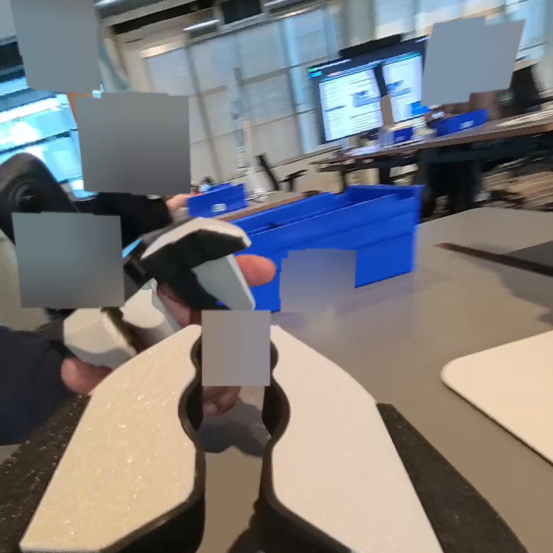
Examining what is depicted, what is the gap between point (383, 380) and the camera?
0.32m

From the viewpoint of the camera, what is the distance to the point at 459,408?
271 millimetres

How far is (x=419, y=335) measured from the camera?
38.5 centimetres

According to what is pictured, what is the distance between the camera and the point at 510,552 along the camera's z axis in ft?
0.20

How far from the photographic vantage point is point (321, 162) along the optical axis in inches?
200.94

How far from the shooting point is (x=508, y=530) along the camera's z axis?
66 millimetres

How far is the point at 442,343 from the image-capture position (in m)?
0.36

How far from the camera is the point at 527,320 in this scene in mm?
370

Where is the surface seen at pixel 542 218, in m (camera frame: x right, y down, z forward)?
(0.372, -0.066, 0.665)

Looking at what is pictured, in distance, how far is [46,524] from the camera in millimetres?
55
